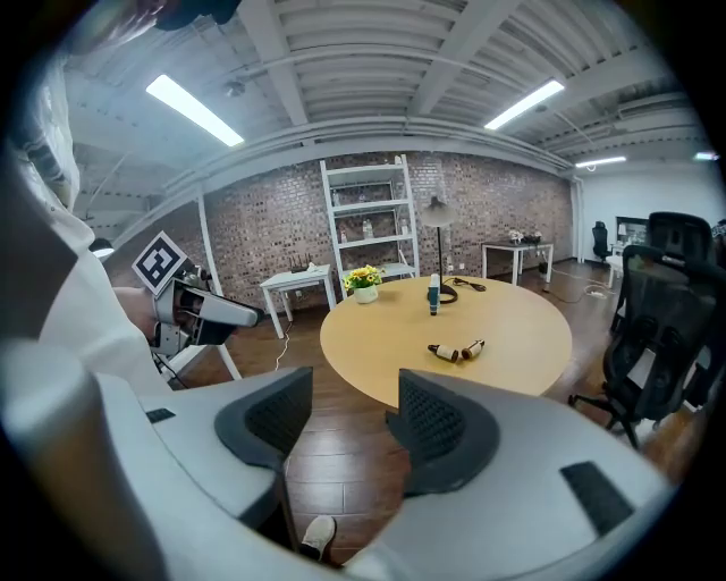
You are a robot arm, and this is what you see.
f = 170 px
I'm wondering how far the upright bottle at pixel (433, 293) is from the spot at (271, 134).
Taking depth into account, the spot at (271, 134) and the upright bottle at pixel (433, 293) are 2.62 m apart.
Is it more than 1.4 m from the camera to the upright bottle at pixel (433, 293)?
no
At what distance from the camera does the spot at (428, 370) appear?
The spot at (428, 370) sits 0.38 m from the camera.
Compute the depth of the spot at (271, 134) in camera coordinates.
The range from the camera to the spot at (271, 134) is 1.62 m.
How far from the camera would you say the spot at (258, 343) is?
Along the camera's viewing axis, the spot at (258, 343) is 2.04 m out.
